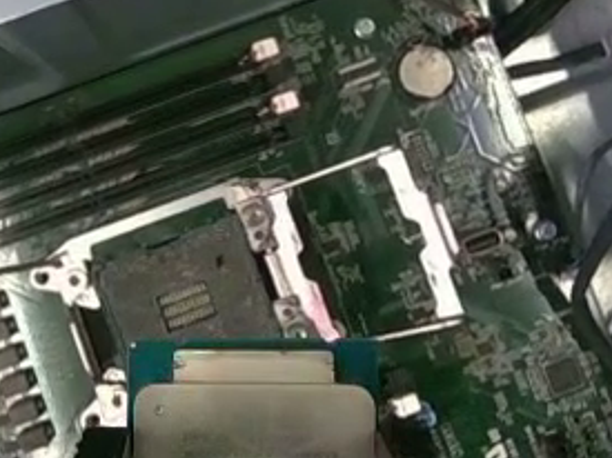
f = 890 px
Operator: Find the distance between the cpu cover located at (388, 232) and the camera. (Unit: m)
Robot: 0.34 m
Operator: Need depth of the spot at (136, 221) from the camera. (Unit: m)
Robot: 0.33 m
Operator: What's the z-distance of the spot at (199, 292) from the camera? (Unit: m)
Robot: 0.33 m
Operator: which is nearer, the spot at (403, 365) or the spot at (112, 50)
Robot: the spot at (112, 50)
